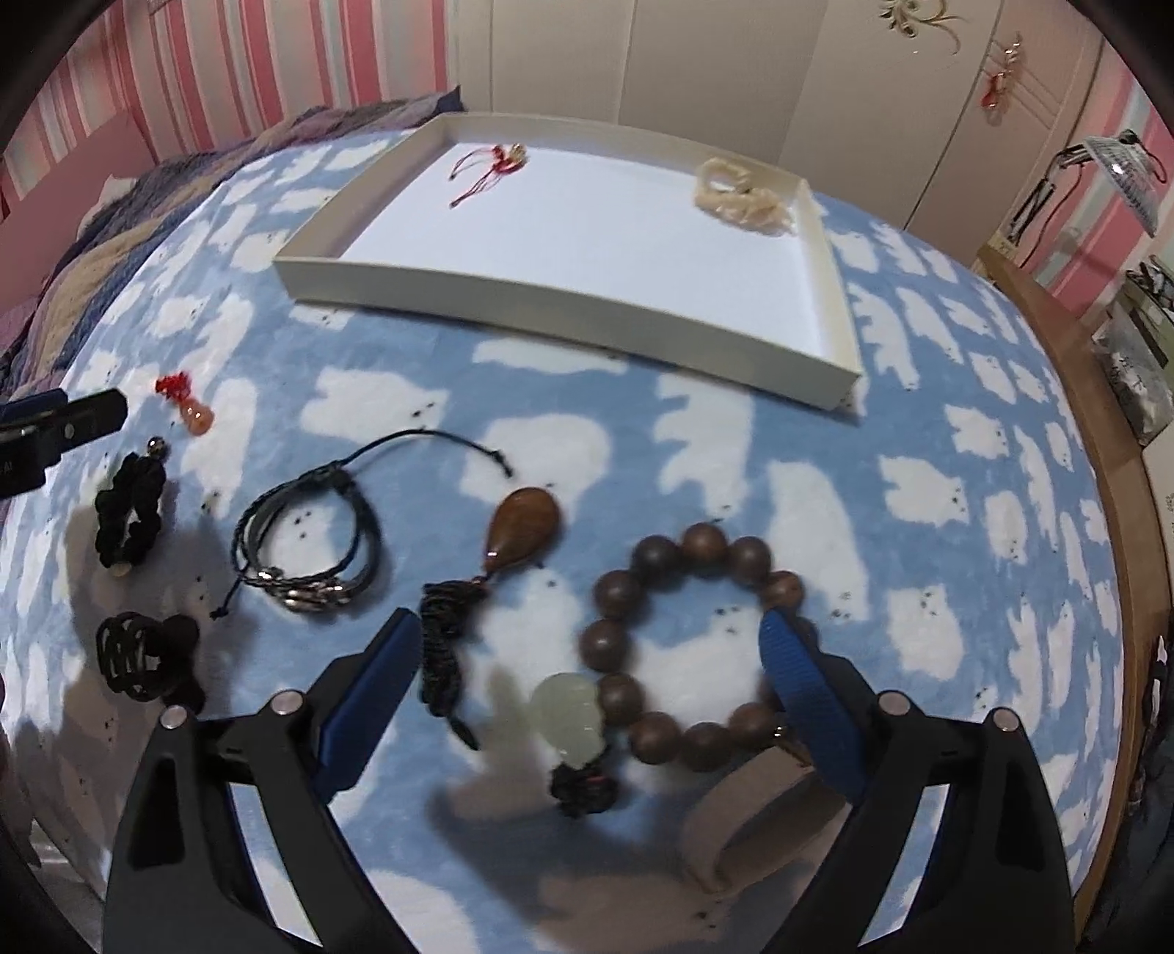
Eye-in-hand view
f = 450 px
From what you can see on screen, is the dark brown drop-shaped pendant up or down from the tray seen at x=588, y=246? Format: JSON
Answer:
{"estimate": "down"}
Fingers open to 1 centimeter. Is the dark brown drop-shaped pendant narrow enough for them? Format: JSON
Answer:
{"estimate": false}
Which is it for the dark brown drop-shaped pendant to reach the tray seen at x=588, y=246: farther from the camera, or closer to it? Format: JSON
Answer:
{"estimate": "farther"}
